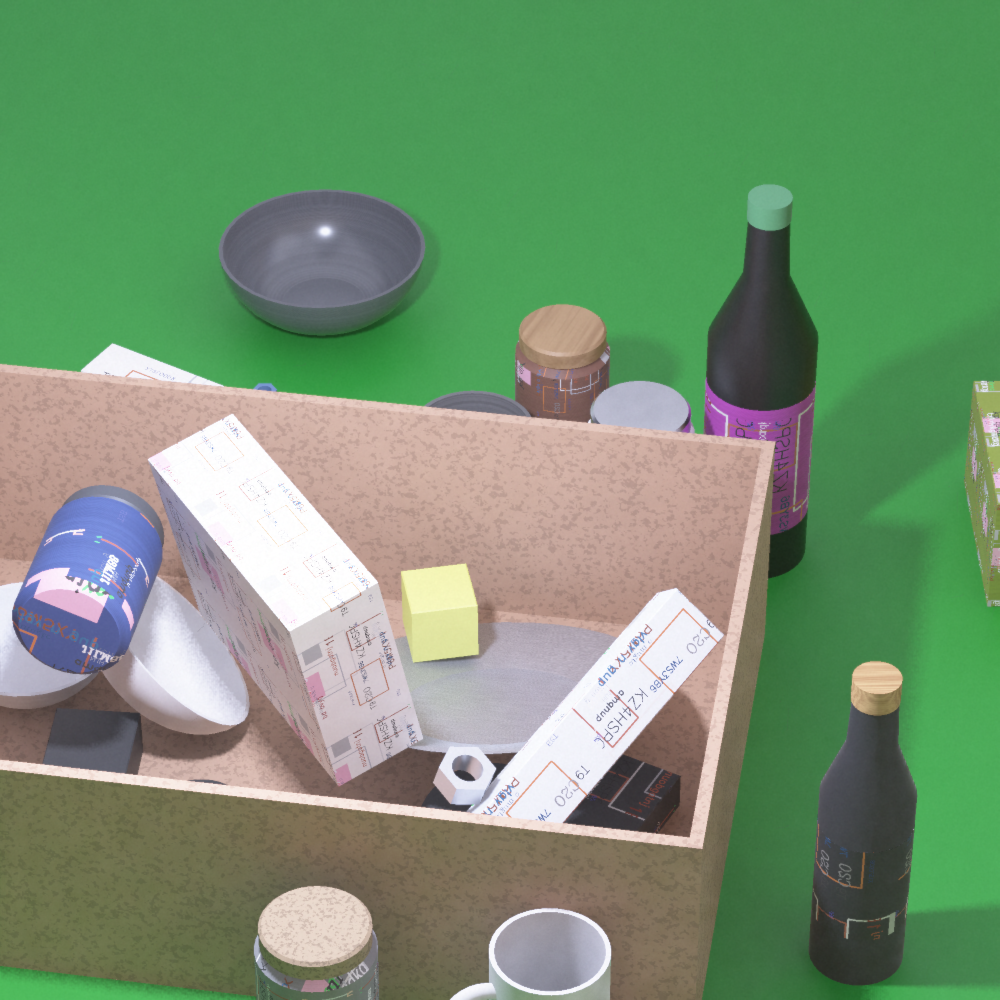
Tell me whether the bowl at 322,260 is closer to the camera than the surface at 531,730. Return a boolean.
False
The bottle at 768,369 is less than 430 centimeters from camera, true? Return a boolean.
True
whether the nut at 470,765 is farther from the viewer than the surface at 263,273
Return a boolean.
False
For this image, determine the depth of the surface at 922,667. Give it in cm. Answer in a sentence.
The surface at 922,667 has a depth from the camera of 276 centimeters.
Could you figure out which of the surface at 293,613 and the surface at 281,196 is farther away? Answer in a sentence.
Seen from the camera, of the surface at 293,613 and the surface at 281,196 the further one is the surface at 281,196.
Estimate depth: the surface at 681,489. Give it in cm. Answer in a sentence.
The depth of the surface at 681,489 is 271 centimeters.
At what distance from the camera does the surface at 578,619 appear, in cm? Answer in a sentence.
The scene depth at the surface at 578,619 is 280 centimeters.
